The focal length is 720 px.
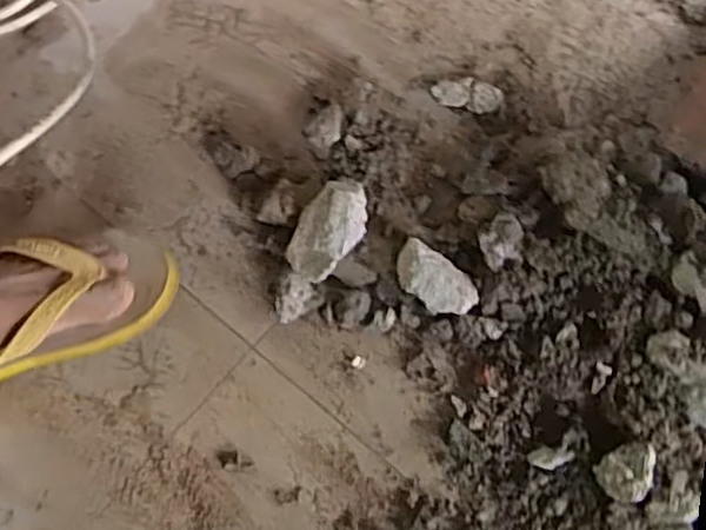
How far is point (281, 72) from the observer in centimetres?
66.4

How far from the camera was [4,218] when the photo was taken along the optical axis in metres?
0.620

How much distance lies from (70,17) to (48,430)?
1.299 ft

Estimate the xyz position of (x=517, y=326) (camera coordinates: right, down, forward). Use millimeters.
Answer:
(123, 46, 537)

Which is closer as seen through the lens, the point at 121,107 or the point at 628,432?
the point at 628,432

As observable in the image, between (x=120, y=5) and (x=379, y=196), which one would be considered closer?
(x=379, y=196)

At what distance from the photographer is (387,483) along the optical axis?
512 mm

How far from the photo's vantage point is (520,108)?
62.8 cm

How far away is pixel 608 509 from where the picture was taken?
0.484 metres

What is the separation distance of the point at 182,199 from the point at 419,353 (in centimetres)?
24.2

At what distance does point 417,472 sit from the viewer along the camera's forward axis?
51.4 centimetres

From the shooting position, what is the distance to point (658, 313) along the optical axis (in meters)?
0.508

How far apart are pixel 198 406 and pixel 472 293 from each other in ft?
0.734

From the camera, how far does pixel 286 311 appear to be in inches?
21.75

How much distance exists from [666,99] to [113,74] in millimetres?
498

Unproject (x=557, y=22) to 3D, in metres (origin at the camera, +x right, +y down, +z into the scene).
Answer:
(0.189, -0.224, 0.666)

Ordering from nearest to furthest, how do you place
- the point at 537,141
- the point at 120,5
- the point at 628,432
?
1. the point at 628,432
2. the point at 537,141
3. the point at 120,5

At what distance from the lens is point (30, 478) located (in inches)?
20.85

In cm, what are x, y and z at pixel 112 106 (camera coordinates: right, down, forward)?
(-22.0, -14.5, 65.8)

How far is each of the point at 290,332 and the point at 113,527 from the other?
0.187 meters

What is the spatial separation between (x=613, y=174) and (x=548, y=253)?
0.081 meters

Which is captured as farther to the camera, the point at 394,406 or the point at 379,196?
the point at 379,196

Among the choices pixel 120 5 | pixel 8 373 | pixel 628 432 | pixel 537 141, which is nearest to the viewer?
pixel 628 432
